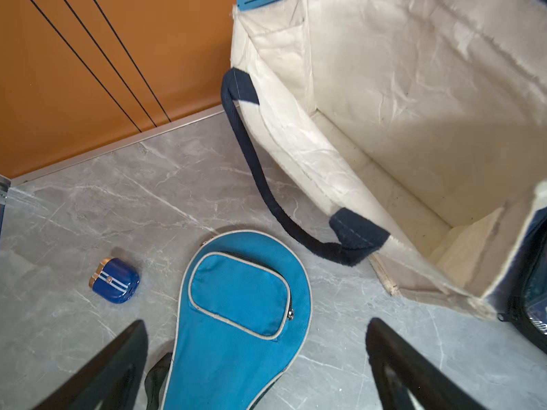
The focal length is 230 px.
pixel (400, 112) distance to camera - 0.314 meters
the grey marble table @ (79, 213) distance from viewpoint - 0.428 meters
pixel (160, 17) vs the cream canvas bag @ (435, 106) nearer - the cream canvas bag @ (435, 106)
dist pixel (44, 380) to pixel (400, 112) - 0.635 meters
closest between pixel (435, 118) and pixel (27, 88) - pixel (435, 118)
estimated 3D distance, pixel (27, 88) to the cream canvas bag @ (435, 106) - 0.613 meters
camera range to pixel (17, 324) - 0.362 meters
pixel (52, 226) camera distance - 0.421 meters
